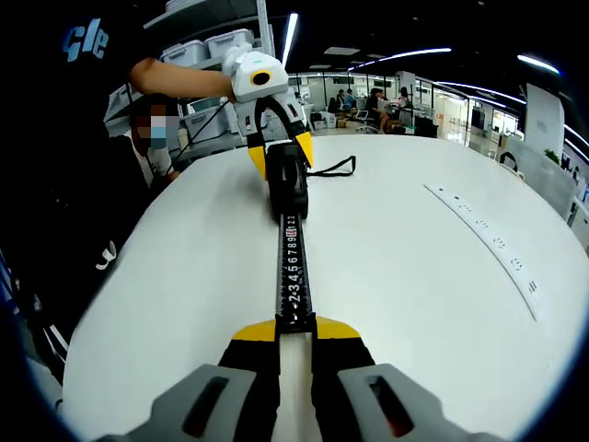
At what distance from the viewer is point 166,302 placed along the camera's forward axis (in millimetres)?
153

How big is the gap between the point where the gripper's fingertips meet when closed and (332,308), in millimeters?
29

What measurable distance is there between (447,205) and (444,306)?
0.184 meters

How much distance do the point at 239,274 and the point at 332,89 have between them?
6390mm

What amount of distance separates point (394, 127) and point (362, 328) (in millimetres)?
4465

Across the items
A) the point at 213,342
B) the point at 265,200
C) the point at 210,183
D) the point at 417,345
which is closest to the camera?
the point at 417,345

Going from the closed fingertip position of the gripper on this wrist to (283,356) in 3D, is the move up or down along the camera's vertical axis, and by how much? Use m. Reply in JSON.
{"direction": "down", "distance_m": 0.030}

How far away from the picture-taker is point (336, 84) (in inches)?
185.80

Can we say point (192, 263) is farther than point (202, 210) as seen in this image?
No

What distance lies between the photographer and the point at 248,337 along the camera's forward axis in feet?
0.259

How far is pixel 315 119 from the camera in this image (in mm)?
4074

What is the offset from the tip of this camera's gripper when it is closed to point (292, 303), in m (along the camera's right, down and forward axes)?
(-0.008, -0.008, 0.002)

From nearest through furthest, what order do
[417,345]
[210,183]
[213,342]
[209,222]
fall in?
[417,345], [213,342], [209,222], [210,183]

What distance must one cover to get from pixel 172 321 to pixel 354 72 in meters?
6.721

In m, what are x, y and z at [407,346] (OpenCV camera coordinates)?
(0.079, 0.087, 0.104)

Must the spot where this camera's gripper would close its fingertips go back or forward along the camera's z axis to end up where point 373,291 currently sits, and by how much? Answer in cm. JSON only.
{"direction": "forward", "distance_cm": 2.4}

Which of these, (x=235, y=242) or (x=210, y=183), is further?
(x=210, y=183)

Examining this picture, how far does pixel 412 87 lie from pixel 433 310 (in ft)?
20.987

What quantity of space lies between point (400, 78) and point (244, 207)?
6.501 meters

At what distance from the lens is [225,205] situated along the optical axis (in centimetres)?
29.4

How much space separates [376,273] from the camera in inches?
6.44

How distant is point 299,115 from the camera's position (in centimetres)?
23.8

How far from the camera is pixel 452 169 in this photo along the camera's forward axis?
348 millimetres

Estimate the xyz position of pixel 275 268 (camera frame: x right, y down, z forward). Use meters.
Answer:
(-0.022, 0.040, 0.183)

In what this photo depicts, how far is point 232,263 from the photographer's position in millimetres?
192

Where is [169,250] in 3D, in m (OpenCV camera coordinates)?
(-0.171, 0.032, 0.218)

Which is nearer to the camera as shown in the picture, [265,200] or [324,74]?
[265,200]
